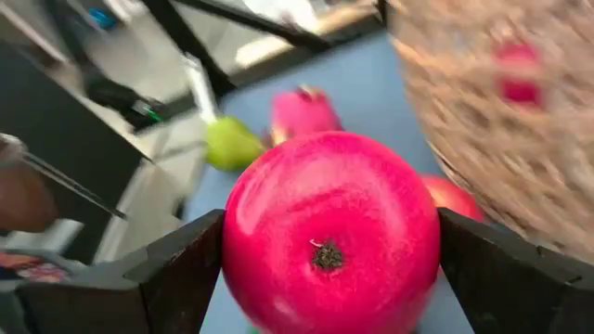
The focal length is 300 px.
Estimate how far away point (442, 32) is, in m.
0.147
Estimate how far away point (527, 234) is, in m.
0.227
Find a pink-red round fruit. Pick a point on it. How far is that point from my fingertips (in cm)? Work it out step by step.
Where the fingertips would meet: pixel (327, 219), depth: about 10.9 cm
Pink-red round fruit: pixel (330, 231), depth: about 8.3 cm
Ahead = object depth - fingertip depth = 8.3 - 10.9 = -2.6 cm
Right of the fingertips: about -0.2 cm
Down from the fingertips: about -0.1 cm
Straight-line distance = sqrt(ahead^2 + right^2 + down^2) = sqrt((-2.6)^2 + (-0.2)^2 + (-0.1)^2) = 2.6 cm
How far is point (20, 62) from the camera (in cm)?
175.5
